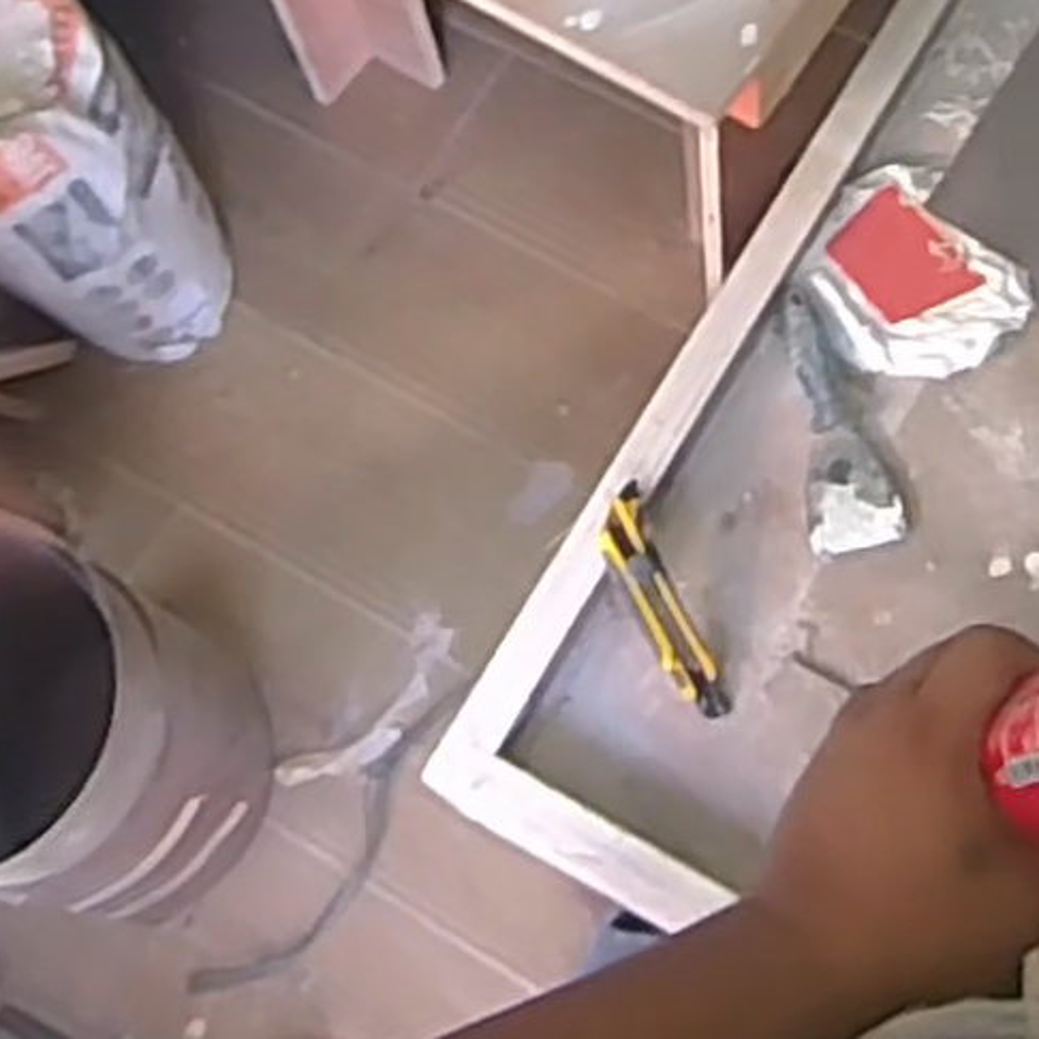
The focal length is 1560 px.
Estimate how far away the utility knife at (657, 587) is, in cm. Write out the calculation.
Edges: (612, 497), (717, 719)
Real size across the line of sight: about 17.2 cm
Size in pixels = sqrt((717 - 612)^2 + (719 - 497)^2) = 246 px
Distance = focal length * real size / size in pixels = 1560 * 17.2 / 246 = 109.1 cm
